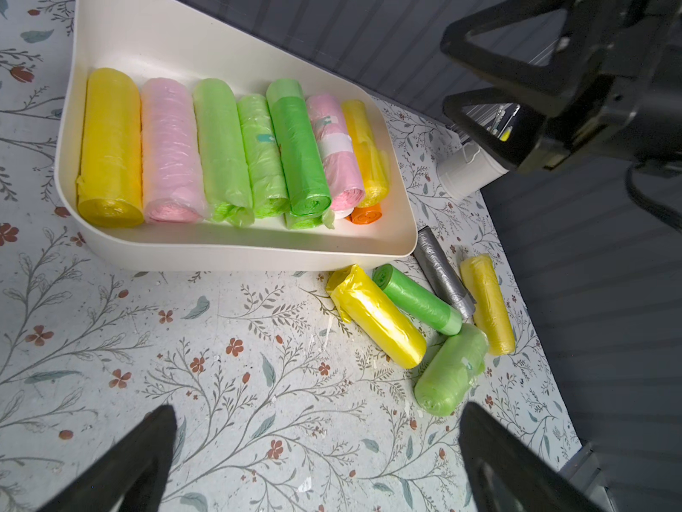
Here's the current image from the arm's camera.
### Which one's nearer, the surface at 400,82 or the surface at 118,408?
Comparing how far the surface at 400,82 and the surface at 118,408 are from the camera, the nearer is the surface at 118,408.

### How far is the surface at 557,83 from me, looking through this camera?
In camera coordinates, the surface at 557,83 has a depth of 144 millimeters.

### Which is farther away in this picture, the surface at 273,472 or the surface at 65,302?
Depth comparison of the surface at 273,472 and the surface at 65,302: the farther is the surface at 273,472.

